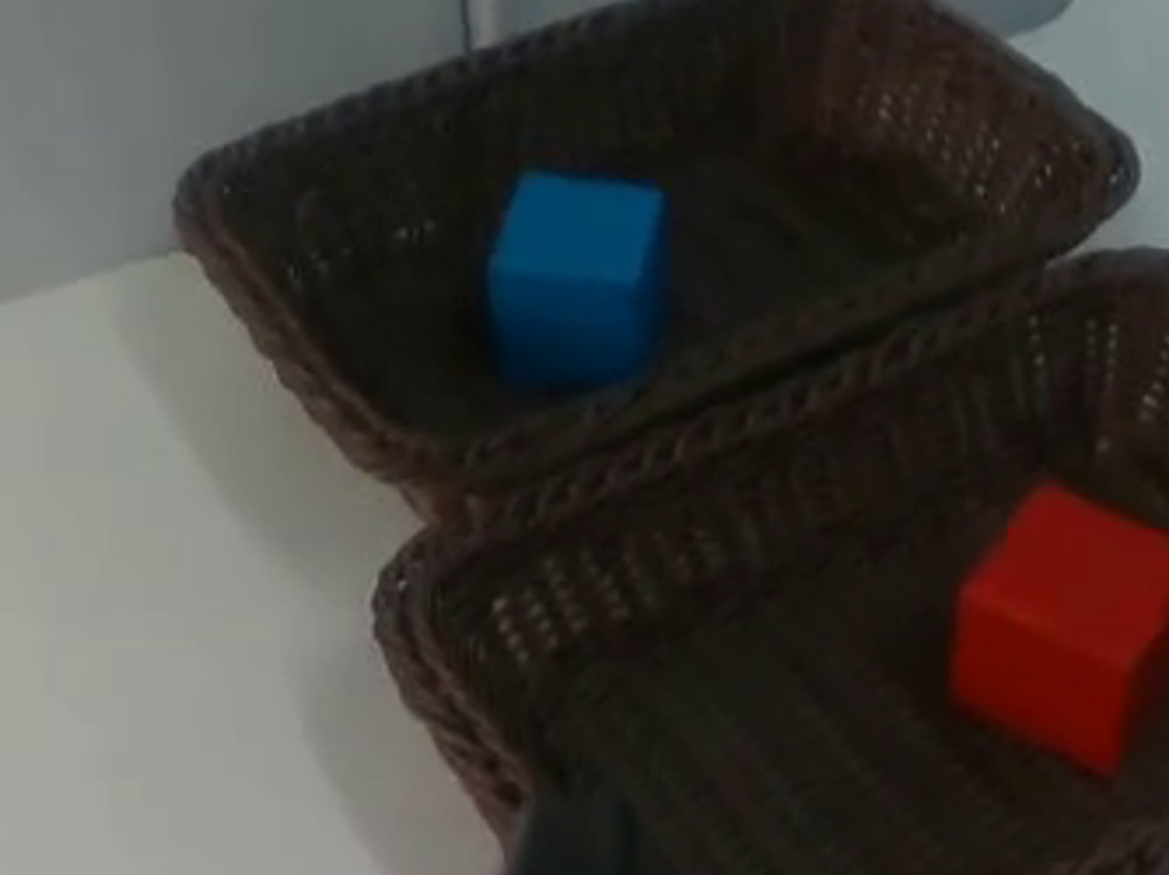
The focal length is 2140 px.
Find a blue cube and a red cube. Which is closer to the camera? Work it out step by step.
Blue cube: pixel (575, 278), depth ≈ 68.5 cm
Red cube: pixel (1079, 621), depth ≈ 57.5 cm
Compare the depths: 57.5 < 68.5
Closer: red cube
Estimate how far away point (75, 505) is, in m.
0.717
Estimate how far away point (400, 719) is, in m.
0.642
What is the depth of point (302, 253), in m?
0.763
